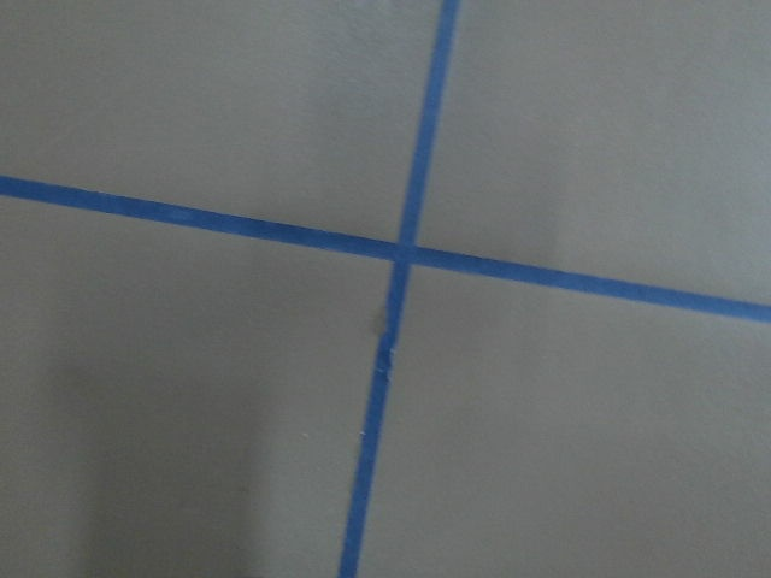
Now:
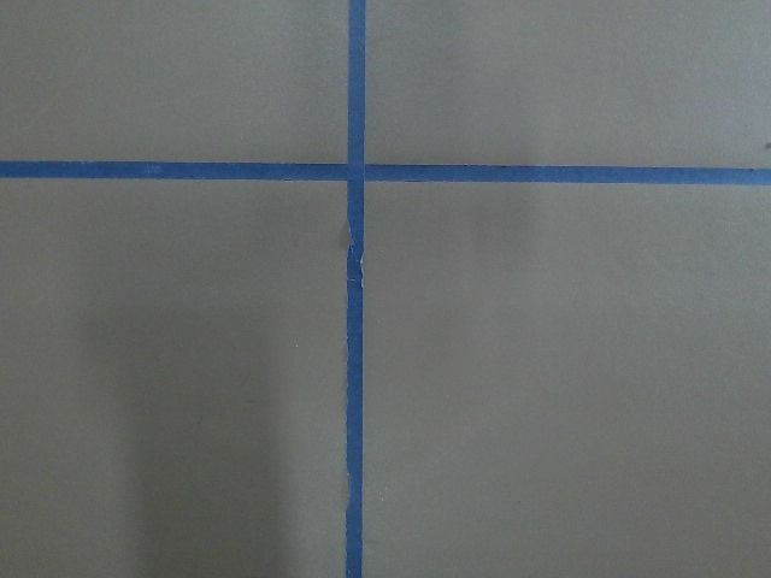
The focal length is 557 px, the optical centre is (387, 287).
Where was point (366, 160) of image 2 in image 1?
[417, 243]
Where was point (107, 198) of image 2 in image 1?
[123, 236]
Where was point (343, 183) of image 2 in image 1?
[389, 263]
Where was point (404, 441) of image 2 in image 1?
[406, 558]
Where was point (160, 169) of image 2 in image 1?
[189, 214]
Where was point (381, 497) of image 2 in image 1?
out of view
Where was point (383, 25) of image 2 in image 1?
[459, 101]
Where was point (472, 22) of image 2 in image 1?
[554, 114]
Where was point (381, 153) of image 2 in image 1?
[434, 237]
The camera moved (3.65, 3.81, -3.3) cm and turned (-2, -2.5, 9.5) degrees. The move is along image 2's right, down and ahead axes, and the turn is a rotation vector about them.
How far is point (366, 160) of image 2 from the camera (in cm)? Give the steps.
Match in image 1: (417, 243)
Lens distortion: small
With the camera's turn undone = (417, 243) rotated by (2, 2.5, -9.5) degrees = (432, 217)
Shift in x = 432 - 366 = 66 px
Pixels from centre = 432 - 387 = 45 px
Depth = (focal length * move right - pixels from centre * move ahead) / shift = (557 * 3.65 - 45 * (-3.3)) / 66 = (2033.05 - (-148.5)) / 66 = 2181.55 / 66 = 33.1 cm
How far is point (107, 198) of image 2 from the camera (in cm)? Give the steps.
Match in image 1: (123, 236)
Lens distortion: small
With the camera's turn undone = (123, 236) rotated by (2, 2.5, -9.5) degrees = (145, 259)
Shift in y = 259 - 198 = 61 px
Pixels from centre = 259 - 287 = -28 px
Depth = (focal length * move down - pixels from centre * move ahead) / shift = (557 * 3.81 - (-28) * (-3.3)) / 61 = (2122.17 - 92.4) / 61 = 2029.77 / 61 = 33.3 cm
